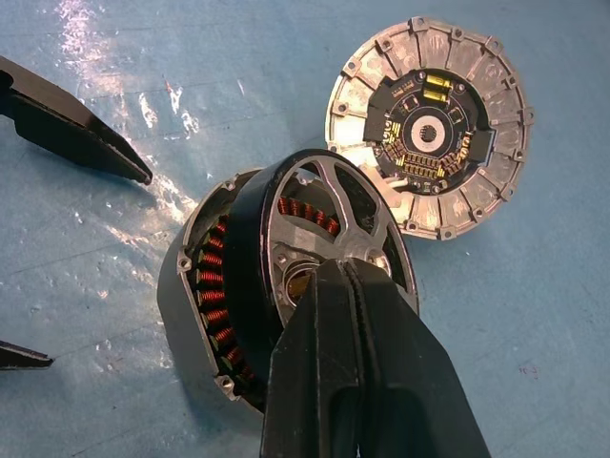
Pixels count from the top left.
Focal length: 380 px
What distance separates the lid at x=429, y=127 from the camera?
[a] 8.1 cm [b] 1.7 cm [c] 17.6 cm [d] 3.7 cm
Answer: c
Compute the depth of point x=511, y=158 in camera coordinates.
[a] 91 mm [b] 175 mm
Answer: b
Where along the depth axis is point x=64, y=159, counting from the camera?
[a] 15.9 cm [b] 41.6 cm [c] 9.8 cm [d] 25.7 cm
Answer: a
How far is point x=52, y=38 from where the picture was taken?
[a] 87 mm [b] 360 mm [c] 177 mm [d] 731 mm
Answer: c
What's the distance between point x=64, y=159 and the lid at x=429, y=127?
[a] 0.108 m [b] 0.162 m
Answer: b
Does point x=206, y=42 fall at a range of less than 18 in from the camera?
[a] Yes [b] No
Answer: a
